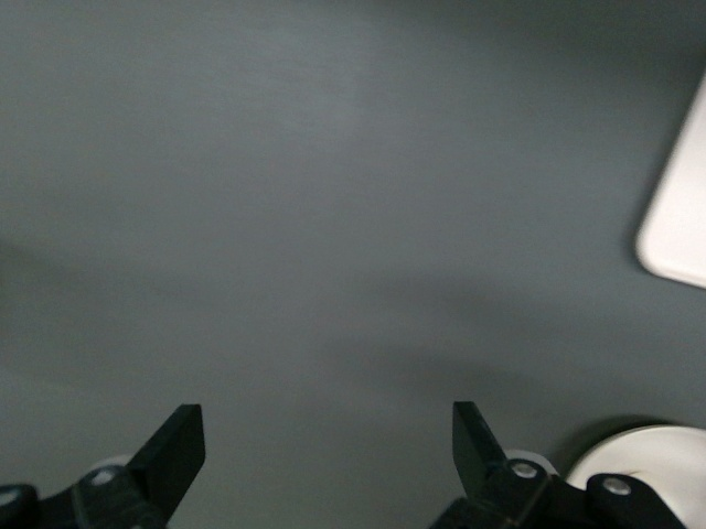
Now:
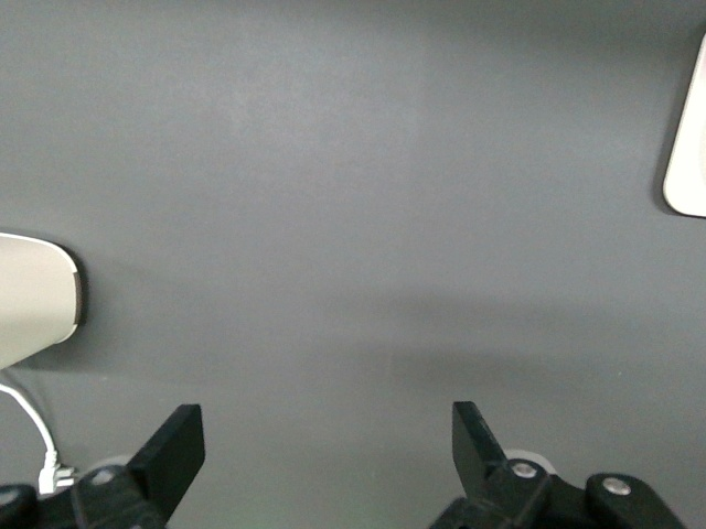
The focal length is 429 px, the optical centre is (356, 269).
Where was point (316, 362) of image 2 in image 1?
[211, 382]
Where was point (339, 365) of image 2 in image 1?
[237, 390]
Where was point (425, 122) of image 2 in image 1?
[361, 122]
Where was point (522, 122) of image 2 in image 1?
[478, 137]
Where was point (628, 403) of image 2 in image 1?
hidden
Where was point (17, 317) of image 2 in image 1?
out of view
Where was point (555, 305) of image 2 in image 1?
[493, 359]
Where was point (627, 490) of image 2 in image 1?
on the gripper
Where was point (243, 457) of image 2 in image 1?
hidden
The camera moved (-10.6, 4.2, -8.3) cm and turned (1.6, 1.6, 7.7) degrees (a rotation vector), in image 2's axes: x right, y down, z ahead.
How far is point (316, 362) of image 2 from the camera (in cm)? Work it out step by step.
Match in image 1: (211, 382)
Lens distortion: small
Corrected for the turn = (211, 382) rotated by (-1.6, -1.6, -7.7) degrees = (214, 416)
Shift in x = 214 - 316 = -102 px
Pixels from centre = 214 - 356 = -142 px
Depth = (focal length * move right - pixels from centre * move ahead) / shift = (429 * (-10.6) - (-142) * (-8.3)) / (-102) = (-4547.4 - 1178.6) / (-102) = -5726 / (-102) = 56.1 cm
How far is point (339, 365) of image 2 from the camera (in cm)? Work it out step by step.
Match in image 1: (237, 390)
Lens distortion: small
Corrected for the turn = (237, 390) rotated by (-1.6, -1.6, -7.7) degrees = (241, 420)
Shift in x = 241 - 339 = -98 px
Pixels from centre = 241 - 356 = -115 px
Depth = (focal length * move right - pixels from centre * move ahead) / shift = (429 * (-10.6) - (-115) * (-8.3)) / (-98) = (-4547.4 - 954.5) / (-98) = -5501.9 / (-98) = 56.1 cm
